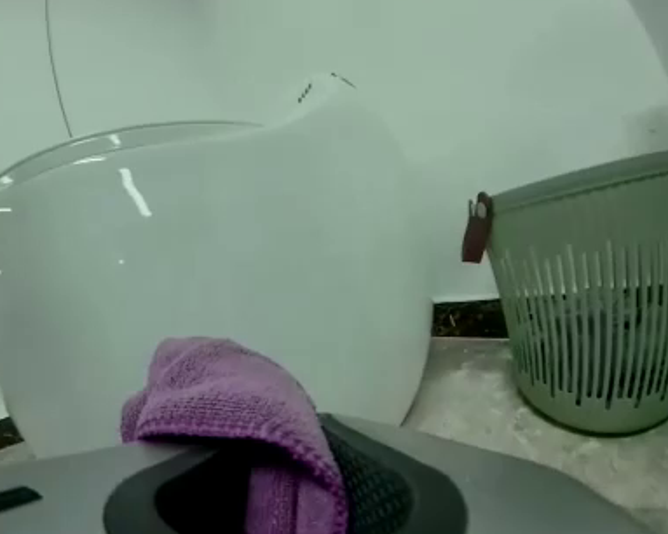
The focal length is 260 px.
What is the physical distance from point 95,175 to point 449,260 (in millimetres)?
697

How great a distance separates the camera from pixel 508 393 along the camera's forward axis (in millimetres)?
395

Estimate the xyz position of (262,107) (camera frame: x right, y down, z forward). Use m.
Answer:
(-0.266, -0.648, 0.949)

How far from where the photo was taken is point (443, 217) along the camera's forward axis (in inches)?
25.32

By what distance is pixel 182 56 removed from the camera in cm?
99.3

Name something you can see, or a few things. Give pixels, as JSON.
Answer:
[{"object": "cloth", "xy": [238, 388]}, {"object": "toilet", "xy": [197, 288]}]

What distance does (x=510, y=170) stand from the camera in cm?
51.6

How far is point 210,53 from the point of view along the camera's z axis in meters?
1.074

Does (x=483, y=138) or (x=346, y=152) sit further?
(x=483, y=138)

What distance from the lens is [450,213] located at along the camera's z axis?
2.064ft

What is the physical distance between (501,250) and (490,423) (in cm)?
25.7

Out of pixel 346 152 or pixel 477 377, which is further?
pixel 477 377

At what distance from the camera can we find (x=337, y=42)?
26.75 inches

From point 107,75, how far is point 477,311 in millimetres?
1614

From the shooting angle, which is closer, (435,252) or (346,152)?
(346,152)

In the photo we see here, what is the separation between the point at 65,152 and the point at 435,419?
22.32 inches

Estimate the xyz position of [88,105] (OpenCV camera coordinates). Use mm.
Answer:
(-950, -684, 692)

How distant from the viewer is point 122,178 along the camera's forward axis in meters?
0.149
